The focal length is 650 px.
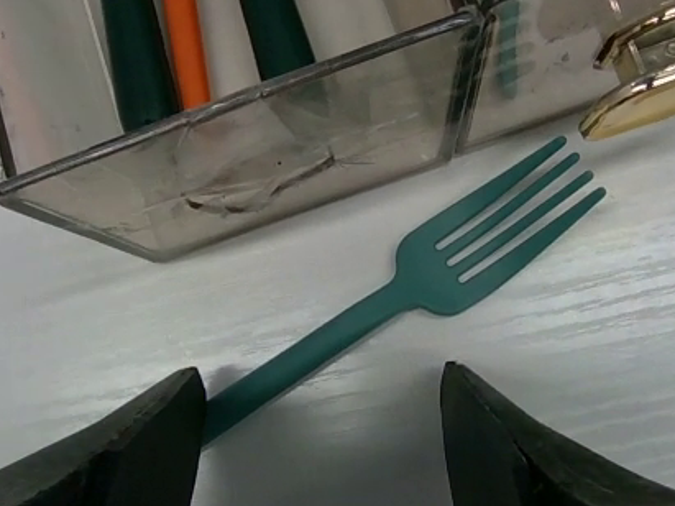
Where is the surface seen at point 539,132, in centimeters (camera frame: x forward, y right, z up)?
(15.9, 4.9, 2.9)

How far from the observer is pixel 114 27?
0.166 m

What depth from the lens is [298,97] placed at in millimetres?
103

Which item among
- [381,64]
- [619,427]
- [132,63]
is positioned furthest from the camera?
[132,63]

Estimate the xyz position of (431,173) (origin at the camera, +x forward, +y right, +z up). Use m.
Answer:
(0.160, 0.023, 0.019)

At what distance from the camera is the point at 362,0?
167 mm

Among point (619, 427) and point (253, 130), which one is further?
point (619, 427)

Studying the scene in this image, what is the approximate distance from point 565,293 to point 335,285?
54 mm

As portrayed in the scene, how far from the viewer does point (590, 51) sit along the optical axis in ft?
0.409

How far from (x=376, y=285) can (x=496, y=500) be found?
0.070 meters

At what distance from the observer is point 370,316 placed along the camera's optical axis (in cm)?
15.2

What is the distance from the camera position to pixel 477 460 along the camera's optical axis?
108 millimetres

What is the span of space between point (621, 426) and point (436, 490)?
45mm

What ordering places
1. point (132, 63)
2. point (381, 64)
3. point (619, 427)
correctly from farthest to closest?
point (132, 63), point (619, 427), point (381, 64)

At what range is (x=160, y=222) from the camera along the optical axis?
0.135 meters

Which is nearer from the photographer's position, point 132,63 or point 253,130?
point 253,130

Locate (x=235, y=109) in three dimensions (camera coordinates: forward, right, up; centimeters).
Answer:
(10.0, -1.5, 2.2)

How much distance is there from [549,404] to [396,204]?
0.059 metres

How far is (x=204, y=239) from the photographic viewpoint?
0.510ft

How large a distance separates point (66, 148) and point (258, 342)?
2.40 inches

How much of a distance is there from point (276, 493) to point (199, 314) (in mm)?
47

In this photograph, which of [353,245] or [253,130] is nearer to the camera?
[253,130]

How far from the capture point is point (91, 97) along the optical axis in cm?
15.5
